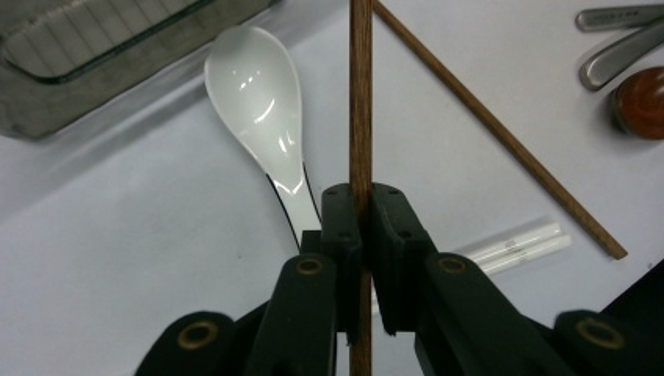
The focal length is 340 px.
- What's the depth of the white spoon at (259, 102) in this frame?
1: 4.3 cm
2: 6.7 cm
3: 16.4 cm
4: 10.5 cm
- 3
- What's the depth of pixel (622, 290) in this frame?
1: 29.6 cm
2: 19.3 cm
- 2
- What's the depth of pixel (32, 115) in this frame?
1: 38.9 cm
2: 23.3 cm
3: 14.0 cm
4: 64.9 cm
- 3
- What's the depth of pixel (138, 75) in this frame?
1: 10.0 cm
2: 15.9 cm
- 2
